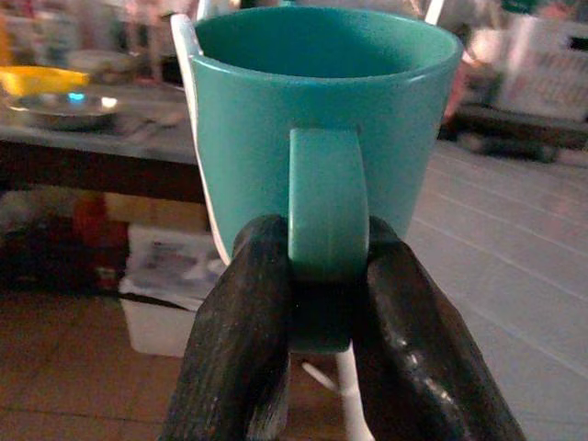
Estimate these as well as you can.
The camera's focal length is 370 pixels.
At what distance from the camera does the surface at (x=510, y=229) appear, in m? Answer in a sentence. The surface at (x=510, y=229) is at a depth of 0.437 m.
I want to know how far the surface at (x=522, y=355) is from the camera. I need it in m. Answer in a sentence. In this image, the depth of the surface at (x=522, y=355) is roughly 0.251 m.
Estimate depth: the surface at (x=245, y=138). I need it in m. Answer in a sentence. The range from the camera to the surface at (x=245, y=138) is 0.092 m.
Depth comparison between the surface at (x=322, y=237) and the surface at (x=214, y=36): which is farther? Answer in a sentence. Of the surface at (x=322, y=237) and the surface at (x=214, y=36), the more distant from the viewpoint is the surface at (x=214, y=36).
